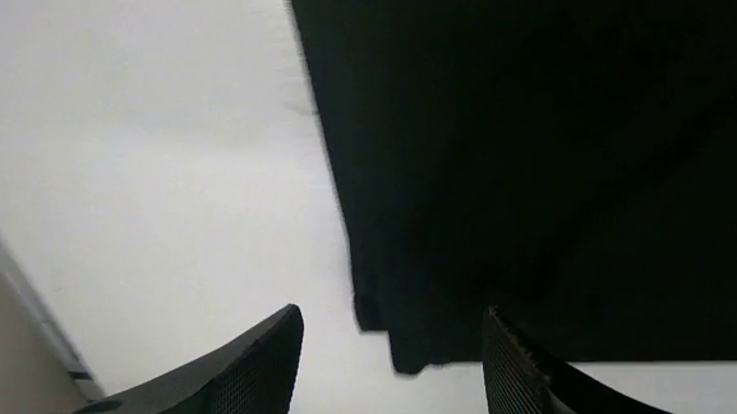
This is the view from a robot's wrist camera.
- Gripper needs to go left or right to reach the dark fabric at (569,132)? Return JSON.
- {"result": "right"}
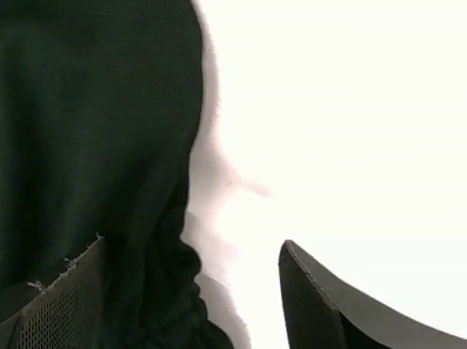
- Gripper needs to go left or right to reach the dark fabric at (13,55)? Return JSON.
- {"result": "left"}
